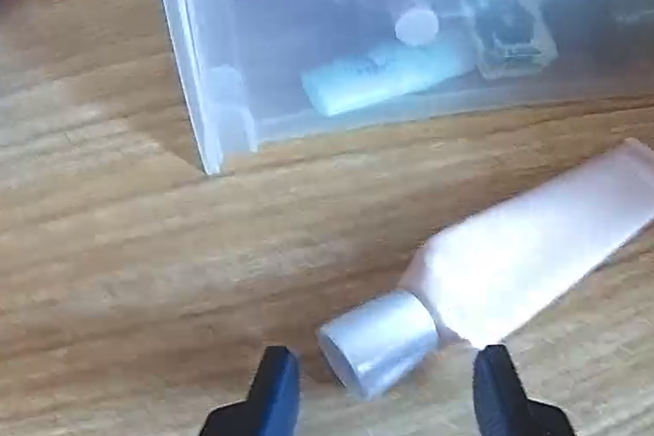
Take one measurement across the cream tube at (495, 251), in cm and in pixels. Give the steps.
Real size ≈ 3.2 cm
Edge pixels: (469, 216), (540, 312)
Apparent size = sqrt((540 - 469)^2 + (312 - 216)^2) = 119 px
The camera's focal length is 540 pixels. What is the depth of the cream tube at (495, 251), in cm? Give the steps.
Depth = focal length * real size / apparent size = 540 * 3.2 / 119 = 14.5 cm
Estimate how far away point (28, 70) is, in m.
0.184
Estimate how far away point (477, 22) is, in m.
0.147
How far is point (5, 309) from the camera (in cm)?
13.0
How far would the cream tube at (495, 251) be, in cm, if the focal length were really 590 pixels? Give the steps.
Depth = focal length * real size / apparent size = 590 * 3.2 / 119 = 15.9 cm
